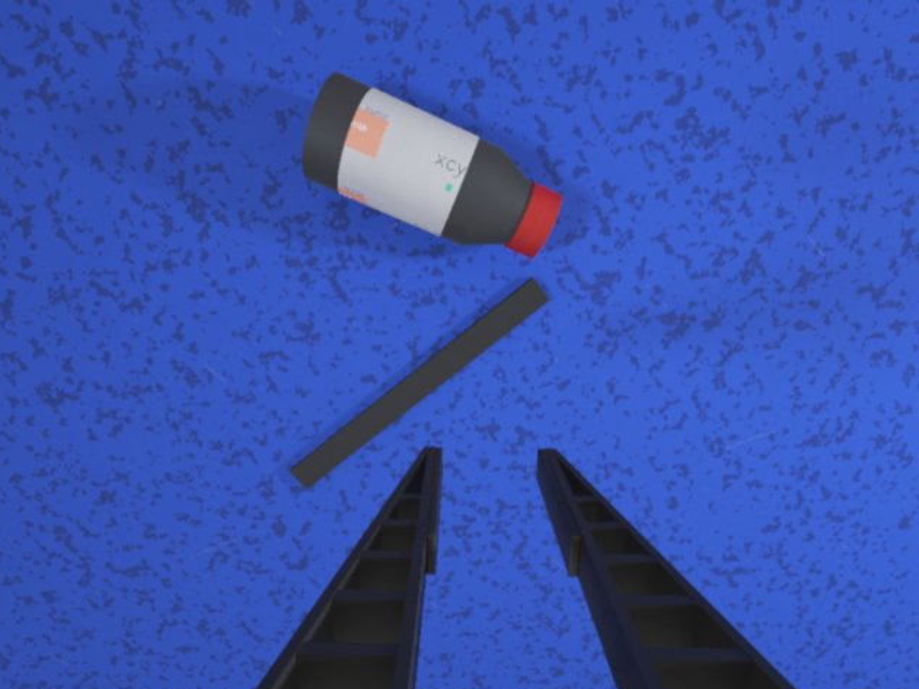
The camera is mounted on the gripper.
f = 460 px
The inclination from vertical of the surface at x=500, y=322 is 90 degrees.
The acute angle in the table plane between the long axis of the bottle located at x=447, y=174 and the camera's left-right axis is 23 degrees.
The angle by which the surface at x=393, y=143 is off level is 9 degrees.
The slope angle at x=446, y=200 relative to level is 21 degrees.
